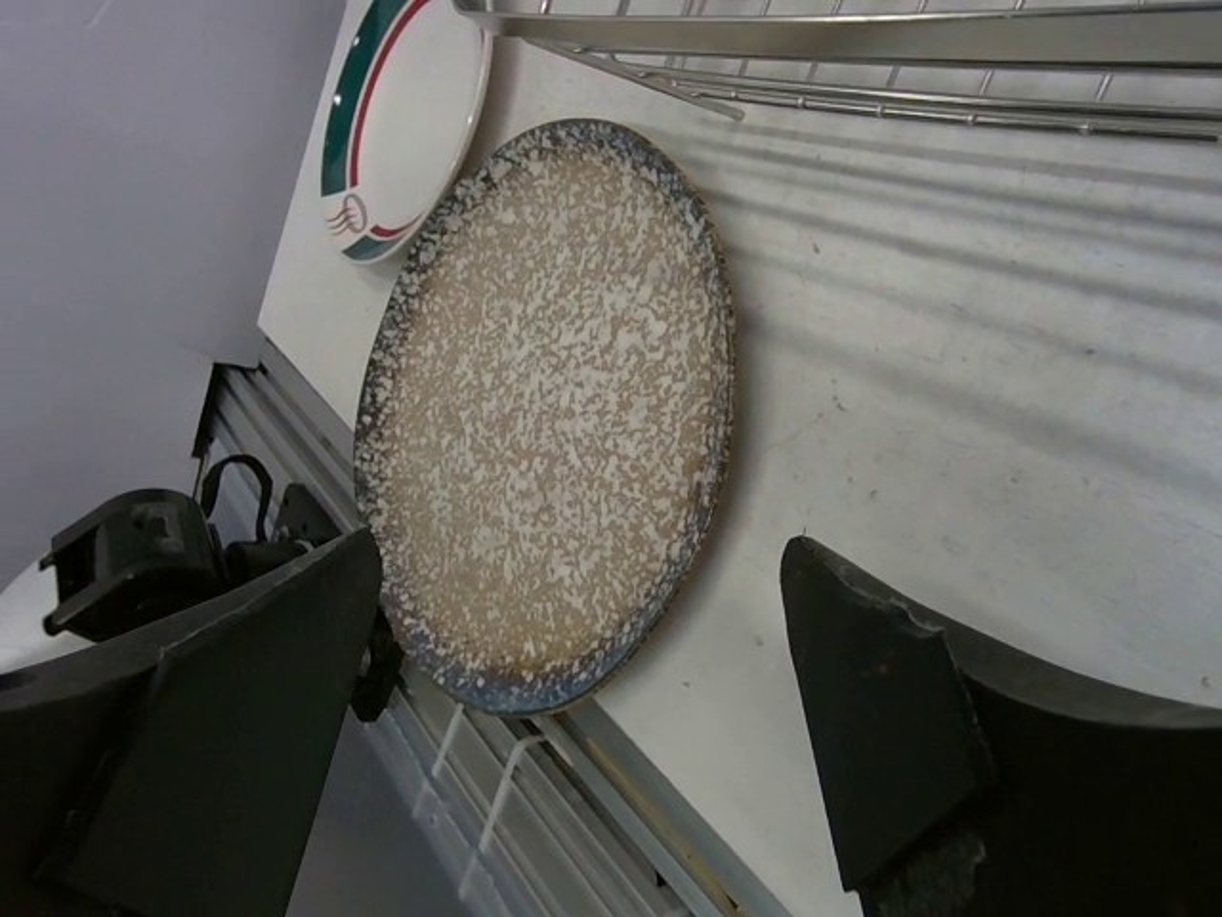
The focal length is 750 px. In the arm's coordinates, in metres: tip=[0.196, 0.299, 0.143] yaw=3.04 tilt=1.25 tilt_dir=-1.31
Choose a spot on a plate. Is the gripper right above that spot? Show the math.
Plate: pixel (545, 411)
Going straight down, the gripper lands at: (882, 580)
Offset right in the picture: about -0.152 m
Offset up in the picture: about 0.082 m
Picture right, in the arm's axes = (cos(yaw), sin(yaw)) = (cos(3.04), sin(3.04)) = (-0.995, 0.101)
Picture up, in the arm's axes = (-sin(yaw), cos(yaw)) = (-0.101, -0.995)
Move = offset right * picture right + offset up * picture up = -0.152 * (-0.995, 0.101) + 0.082 * (-0.101, -0.995) = (0.143, -0.097) m
New position = tip + move = (0.196, 0.299) + (0.143, -0.097) = (0.339, 0.202) m
Distance to move = sqrt(0.143^2 + (-0.097)^2) = 0.173 m
Lined up (within 0.02 m)? 0.173 >= 0.02, so no
